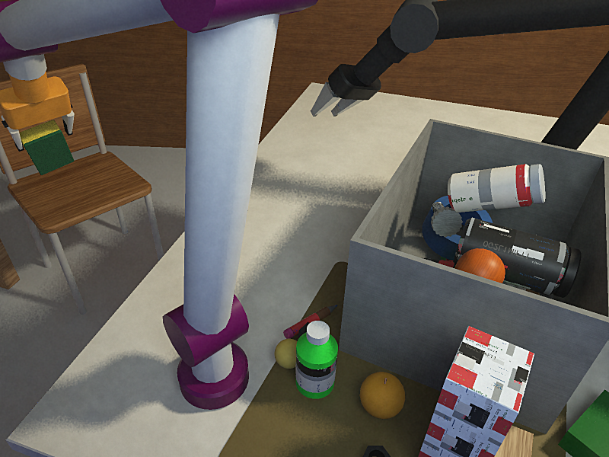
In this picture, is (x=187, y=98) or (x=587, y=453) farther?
(x=587, y=453)

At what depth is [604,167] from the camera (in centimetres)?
74.8

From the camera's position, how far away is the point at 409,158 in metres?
0.759

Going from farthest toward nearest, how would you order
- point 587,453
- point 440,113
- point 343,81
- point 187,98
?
point 440,113, point 343,81, point 587,453, point 187,98

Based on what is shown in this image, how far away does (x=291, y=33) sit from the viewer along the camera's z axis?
8.660ft

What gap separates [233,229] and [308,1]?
0.208m

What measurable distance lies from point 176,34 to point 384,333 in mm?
2497

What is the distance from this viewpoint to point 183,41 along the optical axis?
268.2cm

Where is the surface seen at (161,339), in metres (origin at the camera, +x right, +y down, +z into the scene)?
(-0.224, 0.173, 0.738)

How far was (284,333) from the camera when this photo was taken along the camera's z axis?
29.17 inches

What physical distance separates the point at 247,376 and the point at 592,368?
20.47 inches

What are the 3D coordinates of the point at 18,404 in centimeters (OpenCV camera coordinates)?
(-99.7, 61.2, 164.3)

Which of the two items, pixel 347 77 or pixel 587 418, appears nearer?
pixel 587 418

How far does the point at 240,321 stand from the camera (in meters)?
0.596

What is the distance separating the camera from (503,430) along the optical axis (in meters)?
0.459

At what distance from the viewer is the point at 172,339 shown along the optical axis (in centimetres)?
60.5

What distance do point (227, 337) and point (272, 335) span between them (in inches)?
6.65
